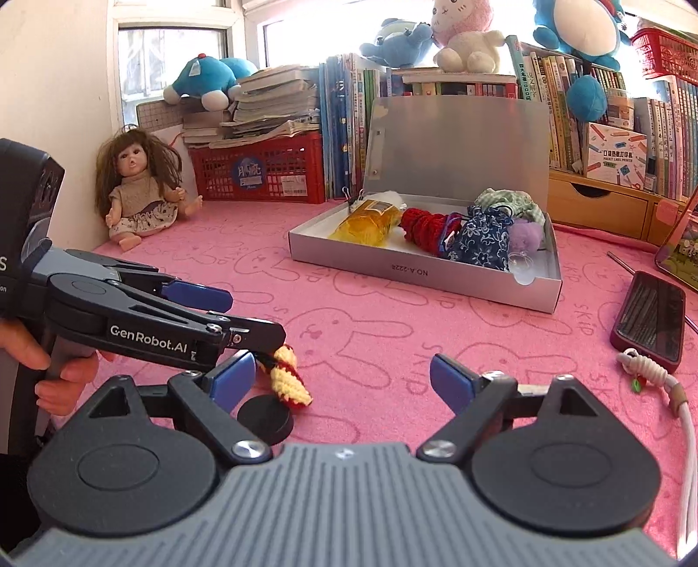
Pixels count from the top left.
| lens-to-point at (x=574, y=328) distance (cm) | 23.7 |
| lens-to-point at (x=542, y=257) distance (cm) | 35.3 |
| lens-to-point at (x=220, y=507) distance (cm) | 3.9 |
